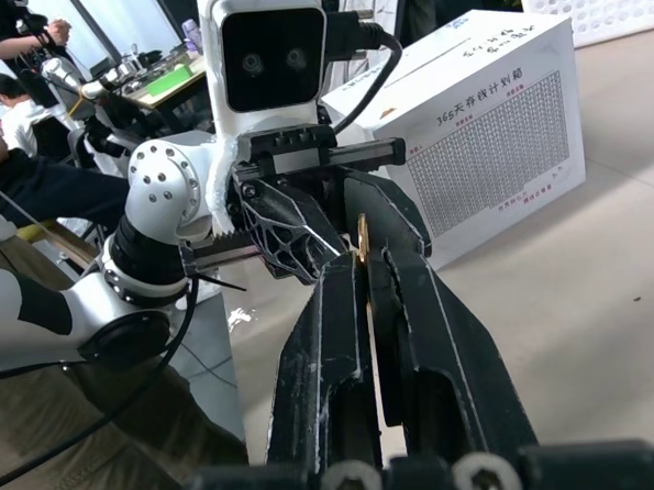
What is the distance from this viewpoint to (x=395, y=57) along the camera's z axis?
21.8 centimetres

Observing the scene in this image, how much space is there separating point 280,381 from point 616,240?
1.145ft

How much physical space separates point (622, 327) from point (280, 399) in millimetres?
287

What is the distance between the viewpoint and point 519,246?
1.185 feet

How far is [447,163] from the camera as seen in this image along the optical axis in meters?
0.36

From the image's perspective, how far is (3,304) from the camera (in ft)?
0.92

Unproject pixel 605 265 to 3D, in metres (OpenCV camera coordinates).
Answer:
(0.203, 0.015, 0.314)

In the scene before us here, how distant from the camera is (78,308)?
13.02 inches

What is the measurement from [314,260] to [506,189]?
0.29 metres

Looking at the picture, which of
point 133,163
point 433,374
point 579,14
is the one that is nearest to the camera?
point 433,374

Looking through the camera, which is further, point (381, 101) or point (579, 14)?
point (579, 14)

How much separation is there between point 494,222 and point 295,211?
0.29m

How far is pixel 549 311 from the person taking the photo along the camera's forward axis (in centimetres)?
30.1

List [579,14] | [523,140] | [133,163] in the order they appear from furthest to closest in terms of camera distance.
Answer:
[579,14]
[523,140]
[133,163]

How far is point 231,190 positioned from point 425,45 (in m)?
0.30

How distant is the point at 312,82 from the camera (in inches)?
7.14

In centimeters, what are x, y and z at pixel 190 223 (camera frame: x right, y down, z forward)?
(-9.3, -1.5, 29.5)

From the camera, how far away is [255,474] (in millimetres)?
51

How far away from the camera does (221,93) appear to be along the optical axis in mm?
175

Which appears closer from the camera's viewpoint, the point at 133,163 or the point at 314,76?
the point at 314,76

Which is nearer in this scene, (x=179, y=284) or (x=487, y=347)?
(x=487, y=347)

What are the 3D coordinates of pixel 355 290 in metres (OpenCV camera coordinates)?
(0.005, 0.008, 0.077)

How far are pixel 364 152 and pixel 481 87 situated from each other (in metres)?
0.19
